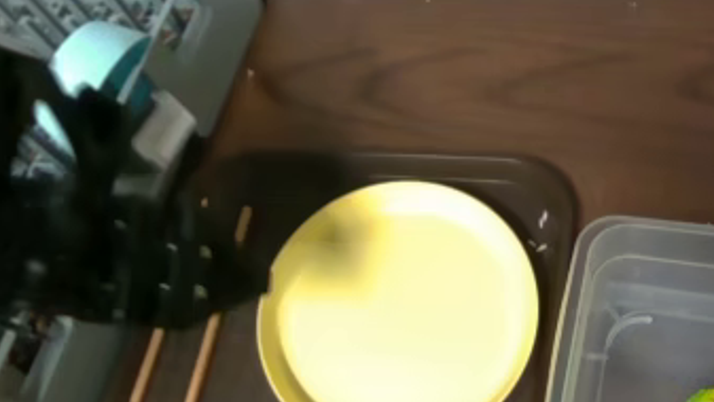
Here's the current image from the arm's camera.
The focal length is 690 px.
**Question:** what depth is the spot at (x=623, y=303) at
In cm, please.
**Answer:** Around 41.8 cm.

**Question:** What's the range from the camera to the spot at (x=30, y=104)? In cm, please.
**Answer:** The depth is 29.5 cm.

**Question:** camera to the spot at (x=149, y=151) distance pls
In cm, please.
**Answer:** Somewhere near 52.6 cm.

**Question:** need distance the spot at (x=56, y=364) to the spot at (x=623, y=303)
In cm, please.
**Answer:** It comes to 37.1 cm.

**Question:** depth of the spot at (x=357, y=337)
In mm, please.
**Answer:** 462 mm, roughly.

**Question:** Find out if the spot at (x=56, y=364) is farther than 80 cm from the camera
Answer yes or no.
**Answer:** No

